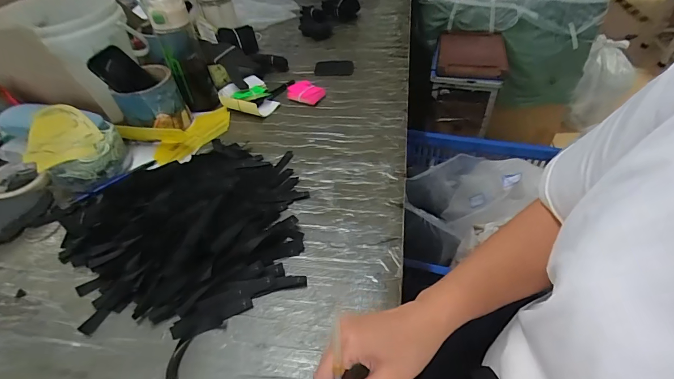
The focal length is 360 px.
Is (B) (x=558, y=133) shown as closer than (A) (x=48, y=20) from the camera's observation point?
No

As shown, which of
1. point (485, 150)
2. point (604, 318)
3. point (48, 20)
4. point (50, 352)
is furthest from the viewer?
point (485, 150)

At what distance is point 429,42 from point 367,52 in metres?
0.772

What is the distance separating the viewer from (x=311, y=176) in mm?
574

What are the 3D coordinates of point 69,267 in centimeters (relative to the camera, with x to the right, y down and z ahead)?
(-35.5, 10.4, 47.6)

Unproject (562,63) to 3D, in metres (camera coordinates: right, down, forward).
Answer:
(0.917, -0.512, 1.456)

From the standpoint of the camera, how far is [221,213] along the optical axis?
49.3 cm

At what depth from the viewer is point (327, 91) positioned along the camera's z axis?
743 mm

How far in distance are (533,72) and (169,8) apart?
4.449ft

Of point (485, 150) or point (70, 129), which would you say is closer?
point (70, 129)

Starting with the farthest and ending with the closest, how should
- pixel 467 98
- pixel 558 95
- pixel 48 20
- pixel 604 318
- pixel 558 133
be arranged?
pixel 558 133 > pixel 558 95 > pixel 467 98 > pixel 48 20 > pixel 604 318

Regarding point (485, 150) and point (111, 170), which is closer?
point (111, 170)

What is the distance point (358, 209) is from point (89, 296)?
36.2 centimetres

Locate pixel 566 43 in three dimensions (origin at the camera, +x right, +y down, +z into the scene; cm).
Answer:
(88.3, -56.2, 138.1)

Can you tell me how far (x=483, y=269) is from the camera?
0.346 m

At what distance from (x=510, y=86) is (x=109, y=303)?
1.488 meters

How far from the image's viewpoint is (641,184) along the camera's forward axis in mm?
204

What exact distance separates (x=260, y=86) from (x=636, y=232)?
688 mm

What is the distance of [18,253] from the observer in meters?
0.504

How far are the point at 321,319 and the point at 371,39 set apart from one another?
2.520 ft

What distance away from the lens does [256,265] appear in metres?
0.447

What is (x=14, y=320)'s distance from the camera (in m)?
0.429

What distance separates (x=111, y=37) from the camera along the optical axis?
0.640 metres
